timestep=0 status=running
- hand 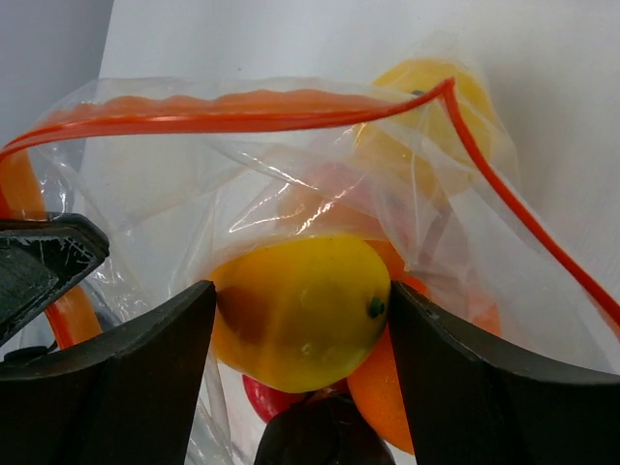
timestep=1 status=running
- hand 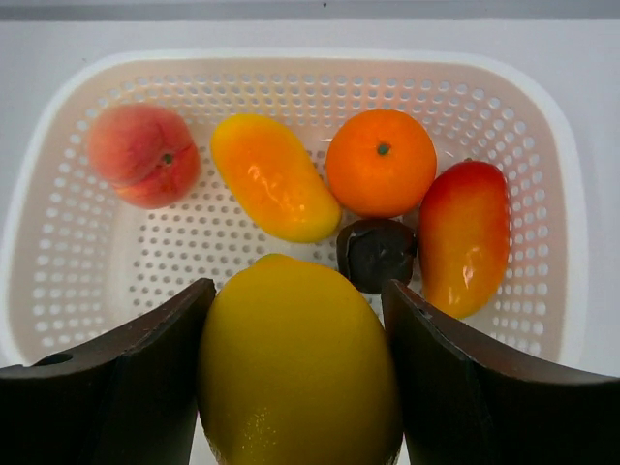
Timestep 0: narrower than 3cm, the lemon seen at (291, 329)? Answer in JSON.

{"answer": false}

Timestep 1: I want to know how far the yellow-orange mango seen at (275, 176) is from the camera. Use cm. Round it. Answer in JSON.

{"answer_cm": 27}

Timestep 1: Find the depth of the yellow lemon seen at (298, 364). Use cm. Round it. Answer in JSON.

{"answer_cm": 9}

